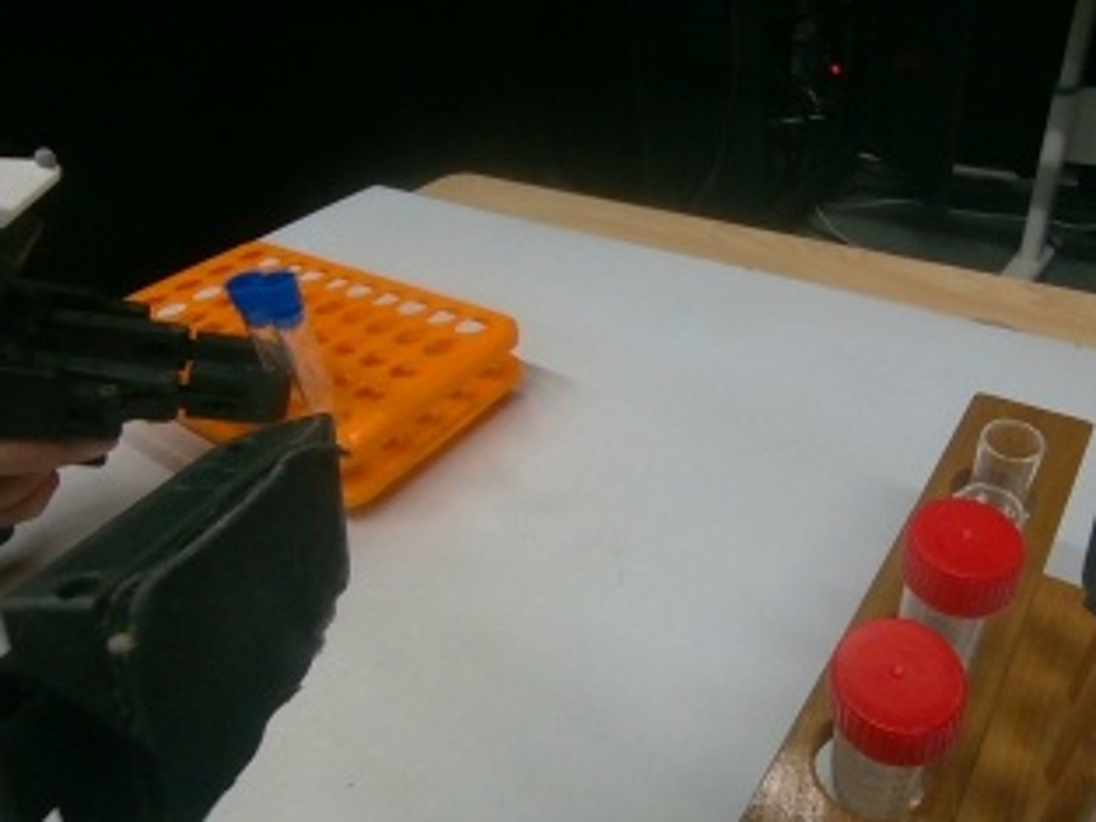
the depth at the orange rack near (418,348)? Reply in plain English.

The depth is 377 millimetres.

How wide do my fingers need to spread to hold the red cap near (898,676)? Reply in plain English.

It measures about 20 millimetres.

